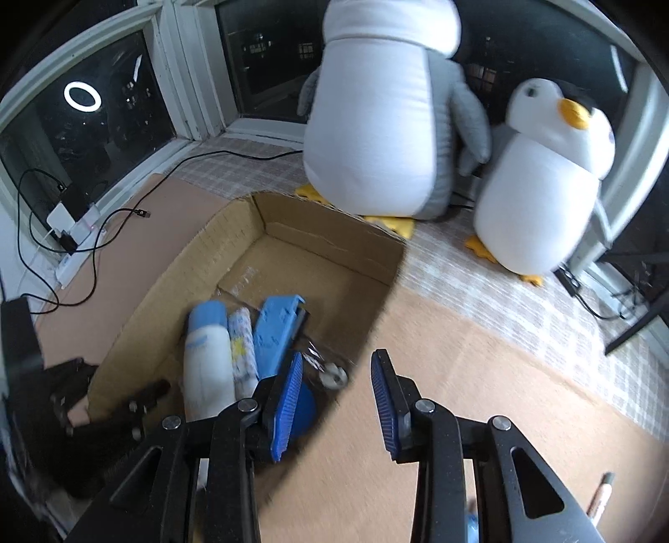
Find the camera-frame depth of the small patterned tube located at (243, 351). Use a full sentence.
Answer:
The z-distance from the camera to the small patterned tube located at (243, 351) is 18 cm.
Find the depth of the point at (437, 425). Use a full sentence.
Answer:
The z-distance from the camera to the point at (437, 425) is 7 cm.
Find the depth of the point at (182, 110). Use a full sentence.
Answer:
The z-distance from the camera to the point at (182, 110) is 38 cm.
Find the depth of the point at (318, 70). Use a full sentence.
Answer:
The z-distance from the camera to the point at (318, 70) is 21 cm.
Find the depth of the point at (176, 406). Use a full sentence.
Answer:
The z-distance from the camera to the point at (176, 406) is 18 cm.
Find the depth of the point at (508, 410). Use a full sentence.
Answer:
The z-distance from the camera to the point at (508, 410) is 17 cm.
